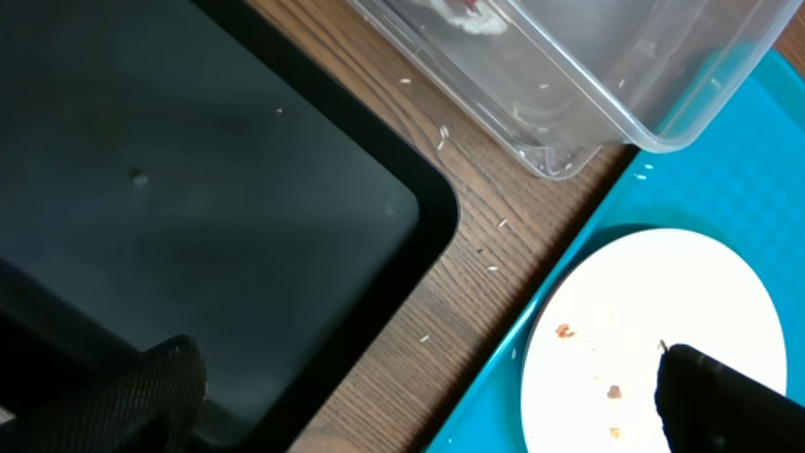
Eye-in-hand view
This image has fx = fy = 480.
Query: Where, left or right, would the white plate at (663, 288) be in a top-bottom flipped copy of the picture?
Result: Right
Query: With pixel columns counted from the left edge, is the centre column minus the white plate at (663, 288)'s column negative or positive?
Result: Negative
